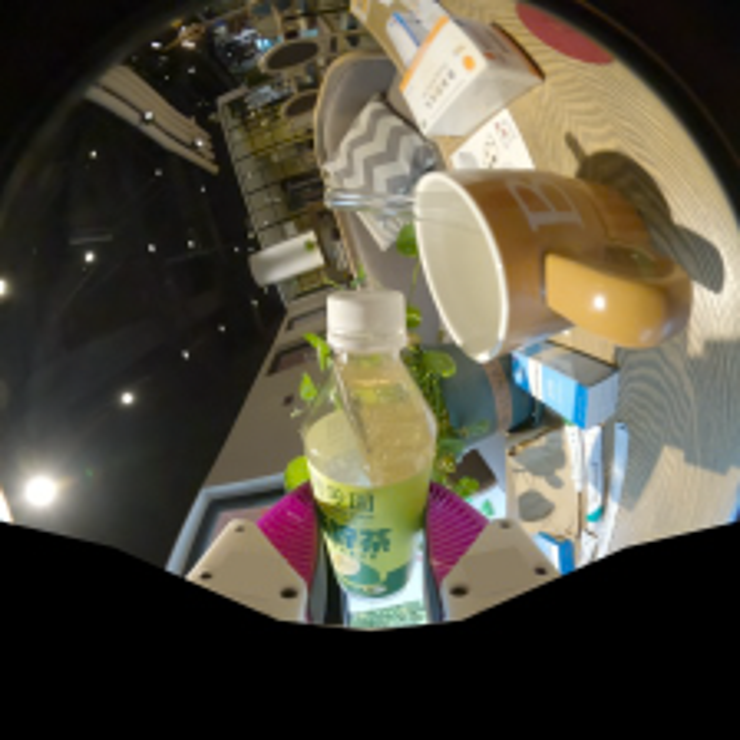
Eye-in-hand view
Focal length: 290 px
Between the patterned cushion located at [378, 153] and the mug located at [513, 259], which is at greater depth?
The patterned cushion.
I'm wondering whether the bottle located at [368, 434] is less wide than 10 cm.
Yep.
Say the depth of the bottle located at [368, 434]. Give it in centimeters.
9.4 cm.
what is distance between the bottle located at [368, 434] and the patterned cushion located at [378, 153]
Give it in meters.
1.033 m.
